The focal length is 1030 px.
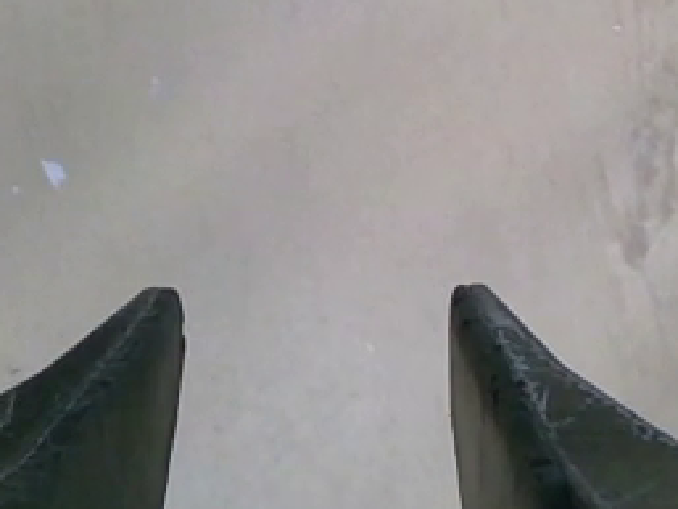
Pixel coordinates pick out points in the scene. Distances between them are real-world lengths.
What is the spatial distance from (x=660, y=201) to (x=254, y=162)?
6.83 inches

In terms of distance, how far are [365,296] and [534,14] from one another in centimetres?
12.5

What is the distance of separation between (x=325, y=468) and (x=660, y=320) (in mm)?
151

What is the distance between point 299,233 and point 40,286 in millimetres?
78

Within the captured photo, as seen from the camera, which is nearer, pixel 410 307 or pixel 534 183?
pixel 410 307

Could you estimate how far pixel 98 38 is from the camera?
28.0cm

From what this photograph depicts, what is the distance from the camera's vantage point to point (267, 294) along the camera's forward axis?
0.998ft

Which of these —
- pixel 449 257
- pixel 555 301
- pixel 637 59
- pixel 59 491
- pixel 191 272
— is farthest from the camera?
pixel 637 59

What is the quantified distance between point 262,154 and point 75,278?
66 mm

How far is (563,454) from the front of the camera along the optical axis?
8.7 centimetres

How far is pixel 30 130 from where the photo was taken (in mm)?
270

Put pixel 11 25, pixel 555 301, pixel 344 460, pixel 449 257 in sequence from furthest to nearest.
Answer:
pixel 555 301 → pixel 449 257 → pixel 344 460 → pixel 11 25

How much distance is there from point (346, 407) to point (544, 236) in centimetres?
9.8

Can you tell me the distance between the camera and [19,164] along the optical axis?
0.269 meters

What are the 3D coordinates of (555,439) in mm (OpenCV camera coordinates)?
(19, 16, 90)

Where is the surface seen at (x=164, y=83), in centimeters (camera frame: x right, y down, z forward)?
(-4.9, -4.9, 29.0)

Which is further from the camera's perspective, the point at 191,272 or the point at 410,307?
the point at 410,307

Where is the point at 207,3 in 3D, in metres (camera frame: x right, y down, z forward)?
(-0.039, -0.074, 0.297)

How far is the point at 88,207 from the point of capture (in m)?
0.278

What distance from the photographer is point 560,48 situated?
1.211 feet

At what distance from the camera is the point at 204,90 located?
0.296 meters

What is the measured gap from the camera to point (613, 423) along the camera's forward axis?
95 millimetres

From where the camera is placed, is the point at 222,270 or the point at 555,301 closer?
the point at 222,270
